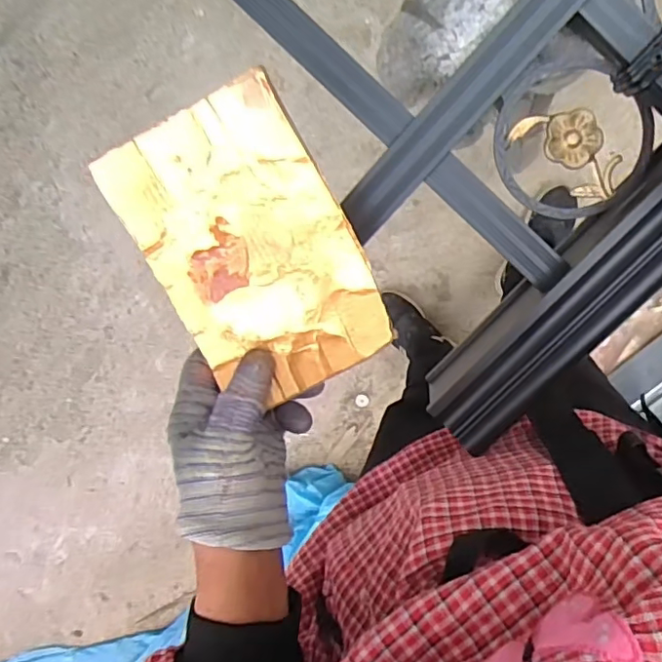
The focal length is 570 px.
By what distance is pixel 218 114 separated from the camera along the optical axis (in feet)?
1.02

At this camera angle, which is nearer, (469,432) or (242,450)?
(242,450)

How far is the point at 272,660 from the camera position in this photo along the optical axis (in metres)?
0.31

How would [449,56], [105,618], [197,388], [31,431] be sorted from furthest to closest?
1. [105,618]
2. [31,431]
3. [449,56]
4. [197,388]

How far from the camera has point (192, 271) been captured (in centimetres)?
33.2

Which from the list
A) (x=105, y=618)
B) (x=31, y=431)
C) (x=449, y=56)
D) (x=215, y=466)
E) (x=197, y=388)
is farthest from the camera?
(x=105, y=618)

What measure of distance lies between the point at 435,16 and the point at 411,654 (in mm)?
366

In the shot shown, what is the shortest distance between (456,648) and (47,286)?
3.465 feet

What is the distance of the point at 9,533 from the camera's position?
121.9 centimetres

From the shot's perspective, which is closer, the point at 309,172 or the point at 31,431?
the point at 309,172

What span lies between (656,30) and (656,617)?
0.32 m

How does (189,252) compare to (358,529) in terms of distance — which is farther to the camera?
(358,529)

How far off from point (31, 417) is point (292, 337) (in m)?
1.03

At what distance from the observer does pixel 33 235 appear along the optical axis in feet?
3.54

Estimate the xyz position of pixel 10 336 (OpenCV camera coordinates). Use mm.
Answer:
(-608, 10, 1133)

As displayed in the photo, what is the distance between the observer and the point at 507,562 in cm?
24.2

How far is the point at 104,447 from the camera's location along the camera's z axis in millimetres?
1196

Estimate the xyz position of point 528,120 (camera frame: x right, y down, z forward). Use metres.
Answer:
(0.128, -0.136, 0.353)

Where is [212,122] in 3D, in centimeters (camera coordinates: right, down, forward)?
(-6.4, -11.4, 31.3)

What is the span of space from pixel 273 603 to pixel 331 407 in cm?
82.2

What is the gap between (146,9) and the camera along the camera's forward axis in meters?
0.99

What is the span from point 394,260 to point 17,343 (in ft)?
2.43

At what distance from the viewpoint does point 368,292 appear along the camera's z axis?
0.32m
